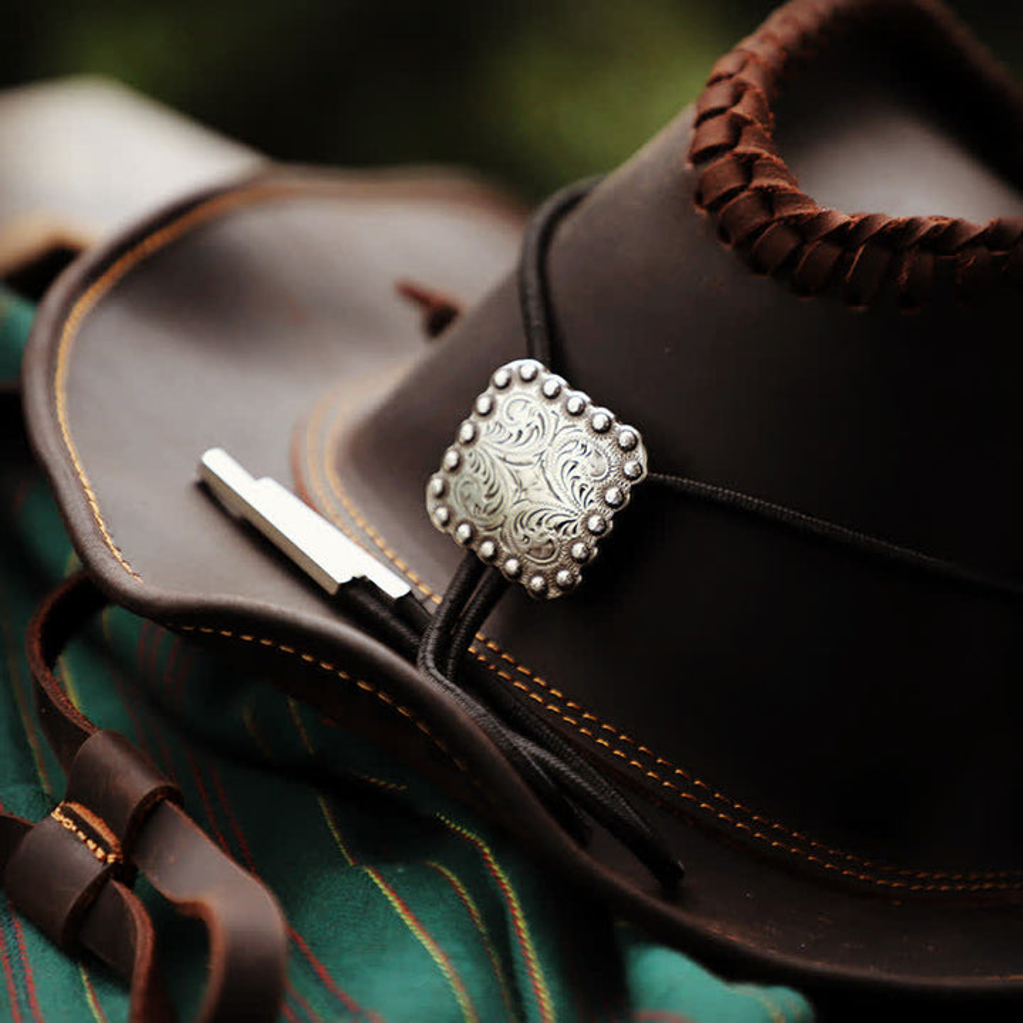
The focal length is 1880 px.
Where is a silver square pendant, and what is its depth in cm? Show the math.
Pixel: (534, 479)
Opposite edges: (512, 578), (557, 377)
Size in the image = sqrt((557 - 512)**2 + (578 - 377)**2) = 206 px
True size ~ 4.4 cm
Distance from the camera = focal length * true size / size in the image = 1880 * 4.4 / 206 = 40.2 cm
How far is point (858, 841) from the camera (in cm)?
41.2
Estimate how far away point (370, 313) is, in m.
0.547
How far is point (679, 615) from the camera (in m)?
0.403
